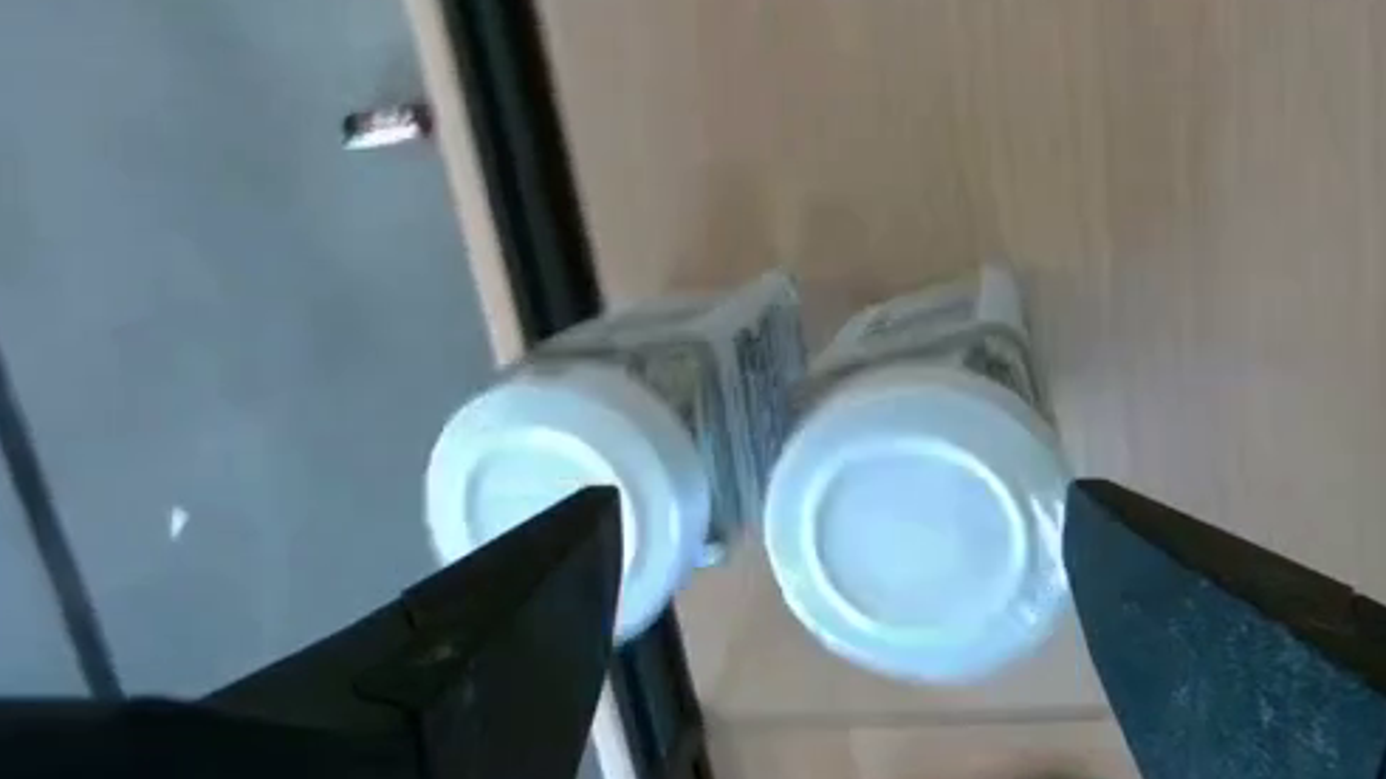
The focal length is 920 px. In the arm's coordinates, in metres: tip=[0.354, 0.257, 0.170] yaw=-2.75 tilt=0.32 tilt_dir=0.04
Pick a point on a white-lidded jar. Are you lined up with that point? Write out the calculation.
White-lidded jar: at (918, 478)
Where the gripper would land: (878, 467)
Error right in the picture ≈ 0.005 m
Error up in the picture ≈ -0.001 m
Picture right, in the arm's axes = (cos(yaw), sin(yaw)) = (cos(-2.75), sin(-2.75)) = (-0.924, -0.382)
Picture up, in the arm's axes = (-sin(yaw), cos(yaw)) = (0.382, -0.924)
Move = error right × picture right + error up × picture up = 0.005 × (-0.924, -0.382) + (-0.001) × (0.382, -0.924) = (-0.005, -0.001) m
Goal = tip + move = (0.354, 0.257) + (-0.005, -0.001) = (0.349, 0.256) m
Distance to move = √((-0.005)² + (-0.001)²) = 0.005 m
Lined up (within 0.02 m)? 0.005 < 0.02, so yes
